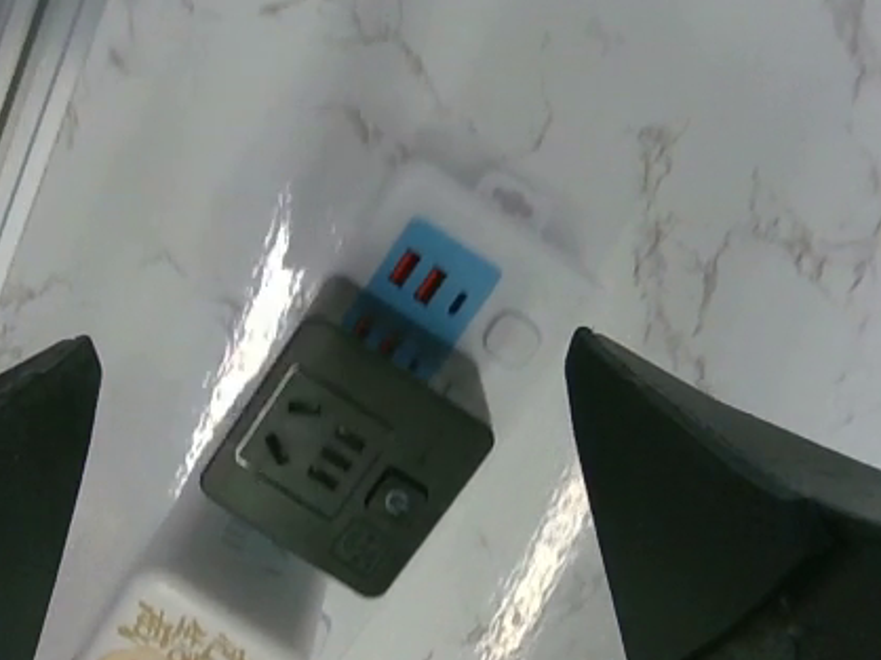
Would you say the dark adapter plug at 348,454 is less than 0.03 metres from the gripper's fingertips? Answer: nope
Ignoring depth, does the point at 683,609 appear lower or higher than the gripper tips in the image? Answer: The point at 683,609 is lower in the image.
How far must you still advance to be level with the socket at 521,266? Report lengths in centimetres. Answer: Approximately 8.0 centimetres.
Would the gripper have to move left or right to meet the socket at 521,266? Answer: For the socket at 521,266, it's right.
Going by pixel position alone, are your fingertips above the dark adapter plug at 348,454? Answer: Yep.
